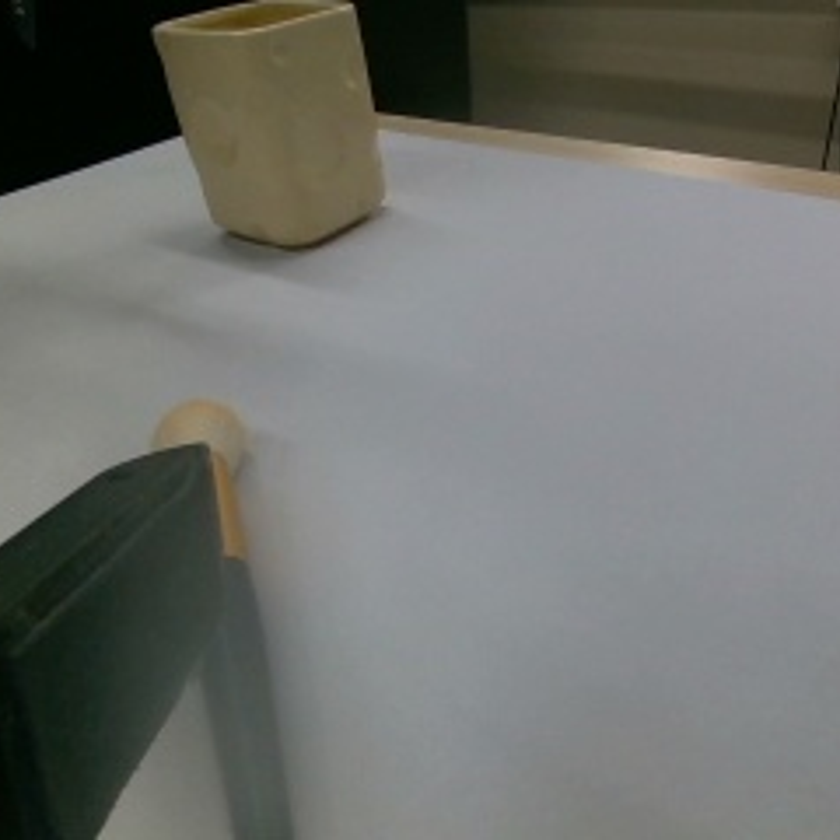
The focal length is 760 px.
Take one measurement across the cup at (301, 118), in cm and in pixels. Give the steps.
Physical size: about 9.6 cm
Edges: (186, 142), (371, 105)
Apparent size = sqrt((371 - 186)^2 + (142 - 105)^2) = 189 px
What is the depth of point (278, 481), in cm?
25.2
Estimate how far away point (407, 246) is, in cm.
40.0
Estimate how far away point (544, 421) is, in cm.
26.6
